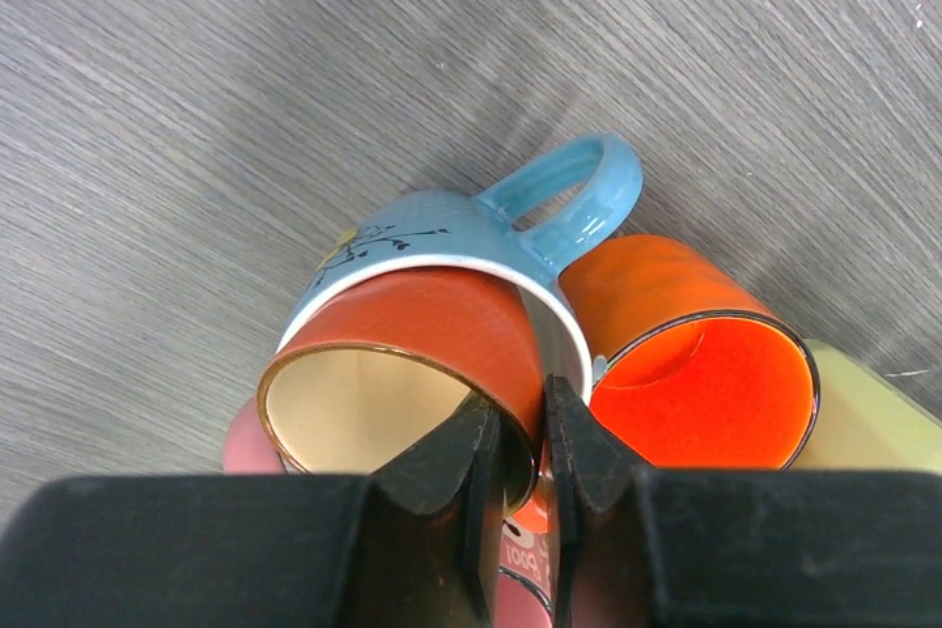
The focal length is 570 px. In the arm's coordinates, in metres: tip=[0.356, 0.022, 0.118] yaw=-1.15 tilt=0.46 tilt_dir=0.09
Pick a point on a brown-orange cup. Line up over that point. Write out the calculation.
Brown-orange cup: at (419, 340)
Where the gripper would land: (522, 385)
Error right in the image ≈ -0.024 m
Error up in the image ≈ 0.028 m
Image right, in the arm's axes = (cos(yaw), sin(yaw)) = (cos(-1.15), sin(-1.15)) = (0.408, -0.913)
Image up, in the arm's axes = (-sin(yaw), cos(yaw)) = (0.913, 0.408)
Move = error right × image right + error up × image up = -0.024 × (0.408, -0.913) + 0.028 × (0.913, 0.408) = (0.016, 0.033) m
Target = tip + move = (0.356, 0.022) + (0.016, 0.033) = (0.372, 0.055) m
Distance to move = √(0.016² + 0.033²) = 0.037 m
Lined up before moving (within 0.02 m)? 0.037 ≥ 0.02, so no
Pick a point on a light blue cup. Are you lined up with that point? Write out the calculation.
Light blue cup: at (437, 228)
Where the gripper would land: (522, 385)
Error right in the image ≈ -0.020 m
Error up in the image ≈ 0.039 m
Image right, in the arm's axes = (cos(yaw), sin(yaw)) = (cos(-1.15), sin(-1.15)) = (0.408, -0.913)
Image up, in the arm's axes = (-sin(yaw), cos(yaw)) = (0.913, 0.408)
Move = error right × image right + error up × image up = -0.020 × (0.408, -0.913) + 0.039 × (0.913, 0.408) = (0.027, 0.034) m
Target = tip + move = (0.356, 0.022) + (0.027, 0.034) = (0.383, 0.056) m
Distance to move = √(0.027² + 0.034²) = 0.043 m
Lined up (within 0.02 m)? 0.043 ≥ 0.02, so no
